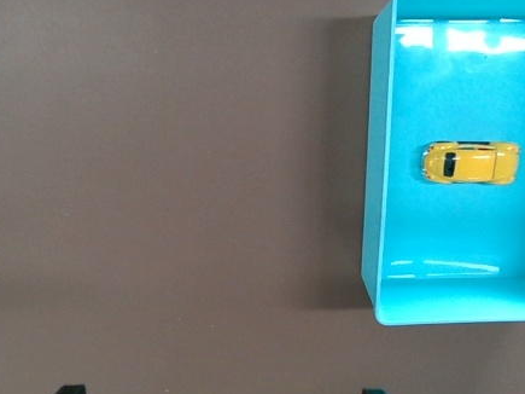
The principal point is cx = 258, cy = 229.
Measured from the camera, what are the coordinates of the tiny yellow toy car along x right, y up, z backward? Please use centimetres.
20.8, 7.2, -49.8

